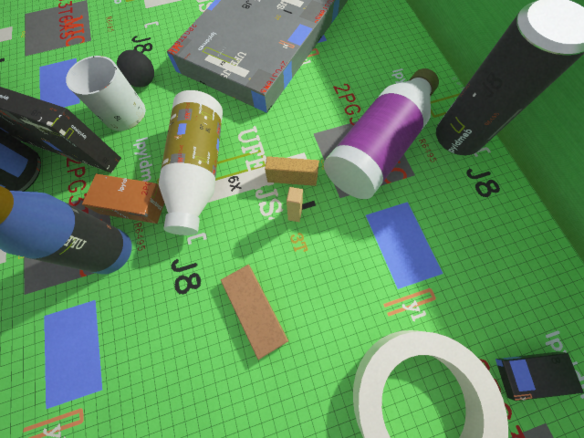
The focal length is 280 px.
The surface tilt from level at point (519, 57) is 90 deg.
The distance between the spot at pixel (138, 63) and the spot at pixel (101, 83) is 4.8 cm.
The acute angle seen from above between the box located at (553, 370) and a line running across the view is 6 deg.
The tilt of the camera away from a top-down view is 20 deg.
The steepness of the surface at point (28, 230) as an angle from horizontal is 68 deg.
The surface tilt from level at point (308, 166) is 1 deg.
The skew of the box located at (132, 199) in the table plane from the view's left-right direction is 10 deg.
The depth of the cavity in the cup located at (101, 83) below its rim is 5.0 cm.
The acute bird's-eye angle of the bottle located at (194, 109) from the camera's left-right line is 90 deg.
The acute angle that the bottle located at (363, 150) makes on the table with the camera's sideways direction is 52 deg.
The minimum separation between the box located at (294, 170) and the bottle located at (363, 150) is 0.5 cm.
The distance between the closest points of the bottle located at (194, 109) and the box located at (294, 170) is 5.0 cm.
